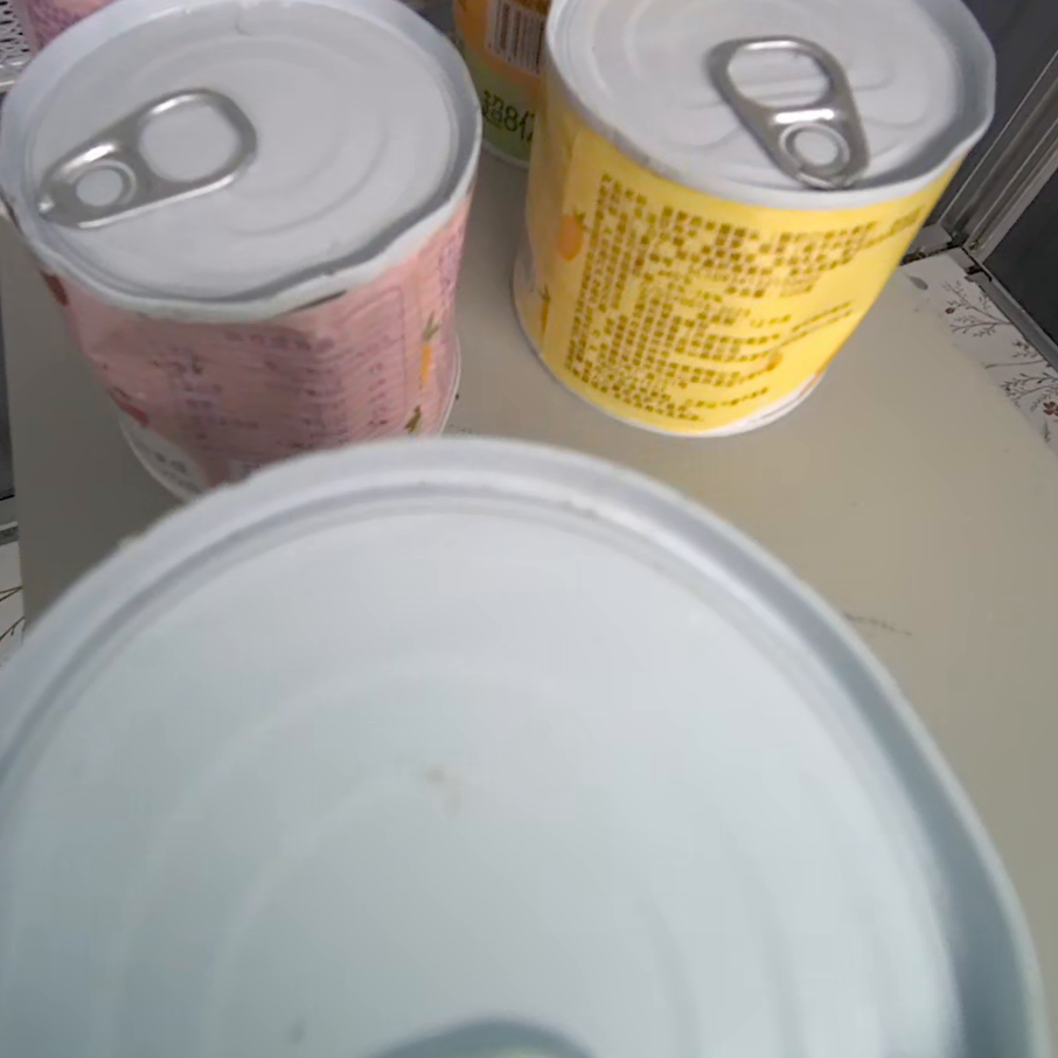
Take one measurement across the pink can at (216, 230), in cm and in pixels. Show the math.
Physical size ≈ 6.5 cm
Edges: (45, 273), (476, 165)
Size in the image = √((476 - 45)² + (273 - 165)²) = 444 px
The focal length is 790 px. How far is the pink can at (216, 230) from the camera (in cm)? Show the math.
Distance from the camera = focal length · physical size / size in the image = 790 · 6.5 / 444 = 11.6 cm
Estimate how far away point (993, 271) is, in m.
0.732
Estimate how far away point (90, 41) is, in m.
0.133
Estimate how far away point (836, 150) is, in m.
0.125
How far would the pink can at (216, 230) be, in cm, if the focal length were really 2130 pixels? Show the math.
Distance from the camera = focal length · physical size / size in the image = 2130 · 6.5 / 444 = 31.2 cm
